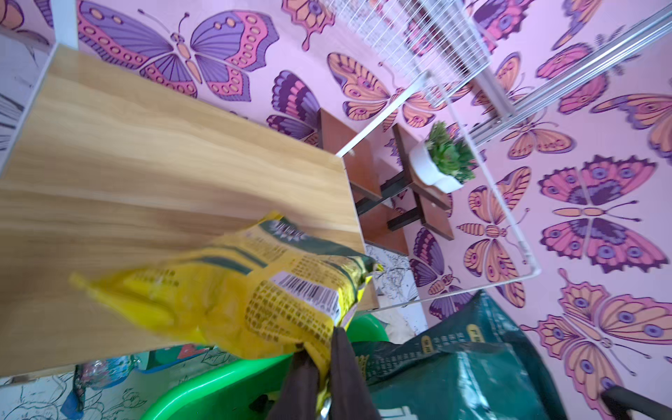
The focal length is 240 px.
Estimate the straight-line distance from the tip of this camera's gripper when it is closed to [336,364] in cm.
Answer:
2.5

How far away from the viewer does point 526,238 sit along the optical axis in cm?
57.2

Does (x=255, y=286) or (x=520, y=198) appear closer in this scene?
(x=255, y=286)

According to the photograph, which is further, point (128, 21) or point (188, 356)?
point (128, 21)

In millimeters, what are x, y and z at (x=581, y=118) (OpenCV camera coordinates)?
(592, -190, 544)

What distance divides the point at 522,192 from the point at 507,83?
0.25m

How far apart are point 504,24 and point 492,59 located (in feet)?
0.22

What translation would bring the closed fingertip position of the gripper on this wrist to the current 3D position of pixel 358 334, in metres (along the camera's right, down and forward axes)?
(0.054, 0.147, 0.292)

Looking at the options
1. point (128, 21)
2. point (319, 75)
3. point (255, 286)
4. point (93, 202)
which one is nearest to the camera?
point (255, 286)

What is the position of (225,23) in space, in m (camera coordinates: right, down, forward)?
(-0.152, -0.263, 0.362)

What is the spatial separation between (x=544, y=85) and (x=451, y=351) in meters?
0.73

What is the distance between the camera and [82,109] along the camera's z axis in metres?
0.15

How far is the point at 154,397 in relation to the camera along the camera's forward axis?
271 millimetres

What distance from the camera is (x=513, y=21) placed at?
17.85 inches

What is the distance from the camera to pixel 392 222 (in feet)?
2.28

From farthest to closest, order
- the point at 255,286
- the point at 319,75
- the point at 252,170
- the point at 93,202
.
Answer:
the point at 319,75
the point at 252,170
the point at 93,202
the point at 255,286

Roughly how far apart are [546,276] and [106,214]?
2.476 ft

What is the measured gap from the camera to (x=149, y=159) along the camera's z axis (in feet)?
0.56

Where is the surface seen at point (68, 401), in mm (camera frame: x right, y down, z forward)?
(-198, 142, 182)

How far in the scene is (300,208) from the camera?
24.6 centimetres

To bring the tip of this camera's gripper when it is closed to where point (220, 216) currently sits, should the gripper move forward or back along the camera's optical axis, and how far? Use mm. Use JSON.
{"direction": "forward", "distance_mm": 93}

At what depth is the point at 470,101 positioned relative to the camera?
1.958 feet

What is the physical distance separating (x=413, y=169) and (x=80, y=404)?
47.4cm

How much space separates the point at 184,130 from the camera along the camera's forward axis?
199mm

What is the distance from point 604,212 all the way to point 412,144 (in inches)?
16.68

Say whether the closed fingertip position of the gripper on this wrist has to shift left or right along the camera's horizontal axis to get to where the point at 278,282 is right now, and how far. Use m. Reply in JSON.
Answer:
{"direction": "left", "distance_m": 0.019}
